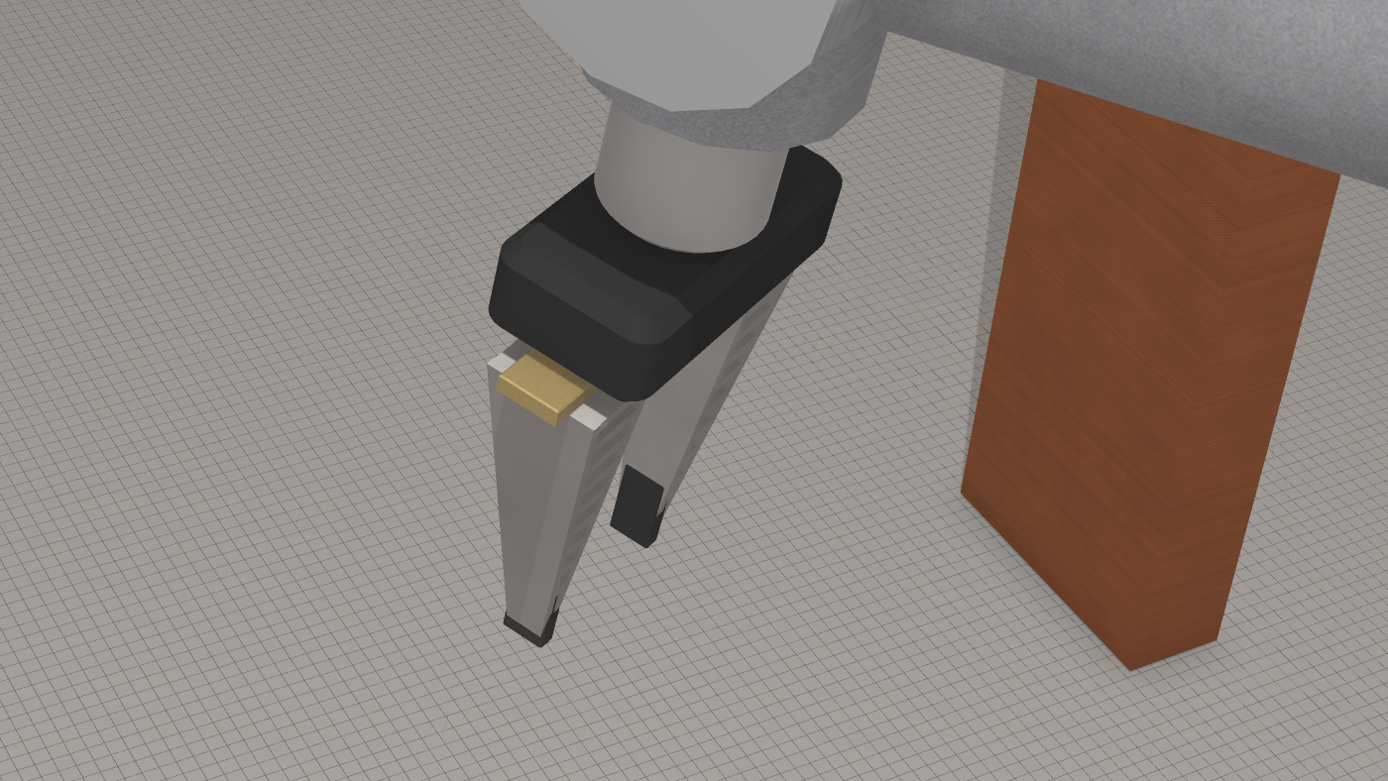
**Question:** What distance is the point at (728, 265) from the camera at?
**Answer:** 0.77 metres

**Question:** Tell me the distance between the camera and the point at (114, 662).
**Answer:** 2.34 metres

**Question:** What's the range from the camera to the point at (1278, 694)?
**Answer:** 2.44 metres

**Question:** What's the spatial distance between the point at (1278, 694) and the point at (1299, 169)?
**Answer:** 0.50 metres

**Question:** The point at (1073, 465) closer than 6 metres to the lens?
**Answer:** yes

